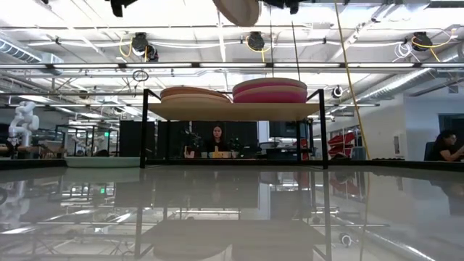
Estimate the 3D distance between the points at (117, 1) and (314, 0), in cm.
43.5
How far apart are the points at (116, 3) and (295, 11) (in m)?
0.422
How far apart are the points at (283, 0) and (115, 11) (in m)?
0.390
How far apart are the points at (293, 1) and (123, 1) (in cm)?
37.3
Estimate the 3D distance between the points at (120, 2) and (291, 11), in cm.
40.0
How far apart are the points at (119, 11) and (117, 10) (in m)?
0.005
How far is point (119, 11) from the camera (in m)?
0.534
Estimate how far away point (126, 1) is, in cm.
50.6
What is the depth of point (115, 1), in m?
0.507
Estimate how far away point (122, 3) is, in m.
0.522
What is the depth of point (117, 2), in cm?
51.8
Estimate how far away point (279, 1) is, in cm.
55.0
